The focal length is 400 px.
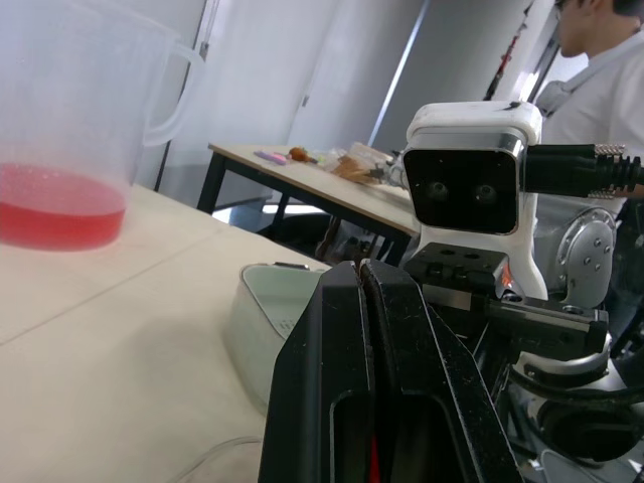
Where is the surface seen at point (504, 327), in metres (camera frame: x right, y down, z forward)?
(0.064, 0.030, 0.138)

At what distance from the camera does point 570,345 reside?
0.421 ft

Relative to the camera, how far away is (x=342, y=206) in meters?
1.210

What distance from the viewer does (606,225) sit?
0.235m

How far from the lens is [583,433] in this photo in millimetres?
273

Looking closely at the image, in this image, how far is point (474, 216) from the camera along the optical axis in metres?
0.152

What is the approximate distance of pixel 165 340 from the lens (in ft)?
1.189

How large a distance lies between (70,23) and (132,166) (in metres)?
0.170

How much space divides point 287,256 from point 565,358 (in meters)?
0.576

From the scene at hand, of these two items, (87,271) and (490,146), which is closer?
(490,146)

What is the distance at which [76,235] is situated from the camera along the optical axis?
443 millimetres

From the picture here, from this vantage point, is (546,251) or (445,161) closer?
(445,161)

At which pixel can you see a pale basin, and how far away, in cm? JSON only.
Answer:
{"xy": [265, 328], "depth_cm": 31.3}

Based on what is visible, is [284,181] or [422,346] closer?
[422,346]

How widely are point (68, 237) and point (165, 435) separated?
277mm

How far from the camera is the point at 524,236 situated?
0.156 meters

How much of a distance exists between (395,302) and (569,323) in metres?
0.089

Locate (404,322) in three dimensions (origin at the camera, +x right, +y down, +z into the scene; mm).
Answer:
(14, 13, 66)
